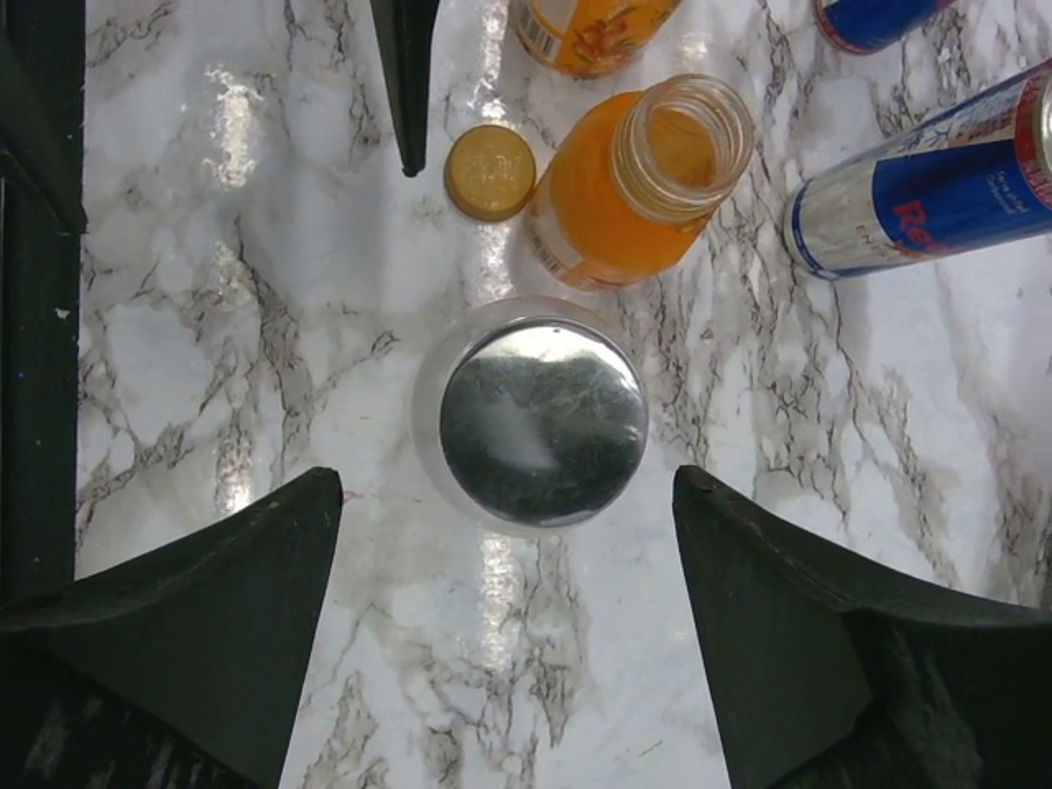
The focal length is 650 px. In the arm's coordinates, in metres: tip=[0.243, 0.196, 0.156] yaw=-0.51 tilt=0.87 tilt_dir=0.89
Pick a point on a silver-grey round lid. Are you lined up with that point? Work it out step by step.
Silver-grey round lid: pixel (543, 428)
Spot straight below the gripper: (496, 476)
Error right in the picture ≈ 0.011 m
Error up in the picture ≈ 0.012 m
Picture right, in the arm's axes = (cos(yaw), sin(yaw)) = (cos(-0.51), sin(-0.51)) = (0.873, -0.488)
Picture up, in the arm's axes = (-sin(yaw), cos(yaw)) = (0.488, 0.873)
Move = error right · picture right + error up · picture up = 0.011 · (0.873, -0.488) + 0.012 · (0.488, 0.873) = (0.015, 0.005) m
Goal = tip + move = (0.243, 0.196) + (0.015, 0.005) = (0.258, 0.201) m
Distance to move = √(0.015² + 0.005²) = 0.016 m
Lined up (within 0.02 m)? 0.016 < 0.02, so yes
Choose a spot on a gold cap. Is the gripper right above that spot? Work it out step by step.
Gold cap: pixel (490, 168)
Spot straight below the gripper: (496, 476)
Error right in the picture ≈ 0.015 m
Error up in the picture ≈ 0.116 m
Picture right, in the arm's axes = (cos(yaw), sin(yaw)) = (cos(-0.51), sin(-0.51)) = (0.873, -0.488)
Picture up, in the arm's axes = (-sin(yaw), cos(yaw)) = (0.488, 0.873)
Move = error right · picture right + error up · picture up = 0.015 · (0.873, -0.488) + 0.116 · (0.488, 0.873) = (0.070, 0.094) m
Goal = tip + move = (0.243, 0.196) + (0.070, 0.094) = (0.313, 0.290) m
Distance to move = √(0.070² + 0.094²) = 0.117 m
Lined up (within 0.02 m)? 0.117 ≥ 0.02, so no
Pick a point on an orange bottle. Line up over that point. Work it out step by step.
Orange bottle: pixel (648, 165)
Spot straight below the gripper: (496, 476)
Error right in the picture ≈ 0.048 m
Error up in the picture ≈ 0.086 m
Picture right, in the arm's axes = (cos(yaw), sin(yaw)) = (cos(-0.51), sin(-0.51)) = (0.873, -0.488)
Picture up, in the arm's axes = (-sin(yaw), cos(yaw)) = (0.488, 0.873)
Move = error right · picture right + error up · picture up = 0.048 · (0.873, -0.488) + 0.086 · (0.488, 0.873) = (0.084, 0.052) m
Goal = tip + move = (0.243, 0.196) + (0.084, 0.052) = (0.327, 0.248) m
Distance to move = √(0.084² + 0.052²) = 0.099 m
Lined up before moving (within 0.02 m)? 0.099 ≥ 0.02, so no
